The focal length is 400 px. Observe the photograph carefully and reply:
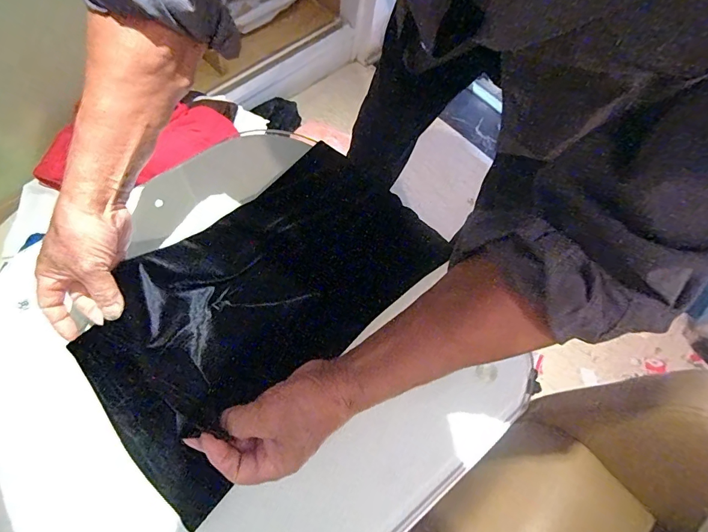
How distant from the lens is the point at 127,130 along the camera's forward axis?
0.35m

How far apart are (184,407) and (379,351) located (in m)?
0.24

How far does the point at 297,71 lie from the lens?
120.9 centimetres

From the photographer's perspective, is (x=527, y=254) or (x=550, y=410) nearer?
(x=527, y=254)

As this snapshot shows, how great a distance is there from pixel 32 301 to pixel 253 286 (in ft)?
0.89

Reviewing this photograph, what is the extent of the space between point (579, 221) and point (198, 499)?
1.384 ft

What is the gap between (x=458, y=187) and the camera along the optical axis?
1253 millimetres

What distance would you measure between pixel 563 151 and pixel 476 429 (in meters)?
0.33

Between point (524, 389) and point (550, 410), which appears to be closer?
point (524, 389)

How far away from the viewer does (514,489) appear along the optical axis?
592 millimetres

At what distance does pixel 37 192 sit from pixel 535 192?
36.01 inches

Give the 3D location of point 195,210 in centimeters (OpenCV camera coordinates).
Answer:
(-21.8, -7.5, 53.2)

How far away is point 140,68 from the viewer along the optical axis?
32.7cm

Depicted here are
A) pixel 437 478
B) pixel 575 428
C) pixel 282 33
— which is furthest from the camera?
pixel 282 33

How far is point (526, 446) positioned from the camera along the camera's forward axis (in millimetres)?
610

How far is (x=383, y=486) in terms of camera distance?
446mm

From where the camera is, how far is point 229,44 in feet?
1.18

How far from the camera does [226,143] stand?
1.903 ft

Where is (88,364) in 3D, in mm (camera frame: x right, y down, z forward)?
(-303, 112, 432)

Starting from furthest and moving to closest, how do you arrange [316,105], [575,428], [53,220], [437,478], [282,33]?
[316,105] > [282,33] > [575,428] > [437,478] > [53,220]

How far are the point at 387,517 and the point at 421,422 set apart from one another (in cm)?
10.3

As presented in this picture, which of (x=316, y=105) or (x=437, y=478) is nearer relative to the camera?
(x=437, y=478)

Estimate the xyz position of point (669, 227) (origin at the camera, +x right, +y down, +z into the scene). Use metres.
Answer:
(0.170, -0.021, 0.239)
